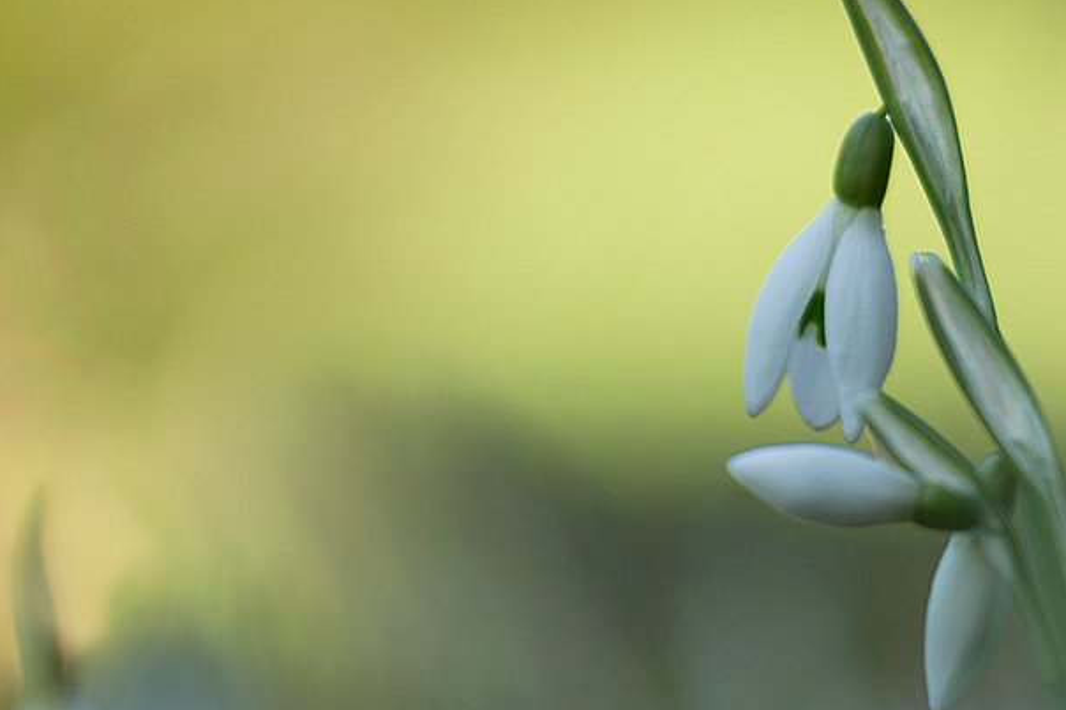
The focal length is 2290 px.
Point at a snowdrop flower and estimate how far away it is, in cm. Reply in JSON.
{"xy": [832, 297], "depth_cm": 19.9}
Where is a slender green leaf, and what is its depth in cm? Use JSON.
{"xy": [915, 105], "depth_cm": 19.9}
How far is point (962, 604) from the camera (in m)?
0.20
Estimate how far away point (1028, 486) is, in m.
0.20
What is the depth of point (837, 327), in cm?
19.9
